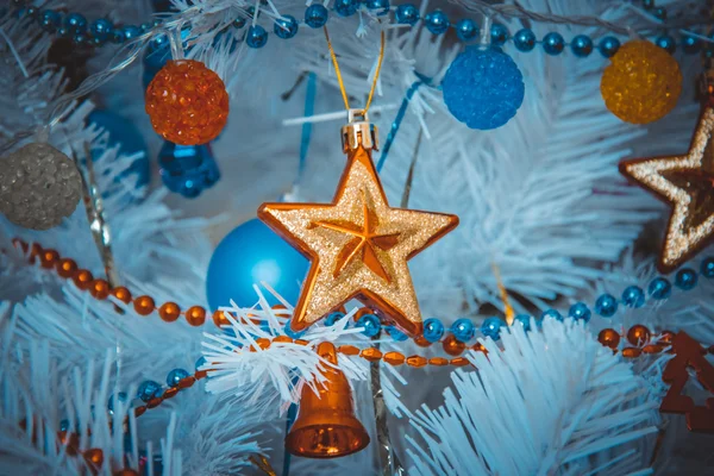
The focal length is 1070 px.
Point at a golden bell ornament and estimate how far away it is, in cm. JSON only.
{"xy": [327, 417], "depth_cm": 36.9}
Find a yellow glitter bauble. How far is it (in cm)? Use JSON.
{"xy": [642, 82], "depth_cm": 41.1}
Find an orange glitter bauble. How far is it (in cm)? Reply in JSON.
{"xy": [187, 102], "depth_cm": 37.7}
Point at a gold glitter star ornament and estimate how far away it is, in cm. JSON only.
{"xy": [358, 240], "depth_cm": 38.2}
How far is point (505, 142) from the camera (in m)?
0.45
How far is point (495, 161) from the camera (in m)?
0.45
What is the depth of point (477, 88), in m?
0.39
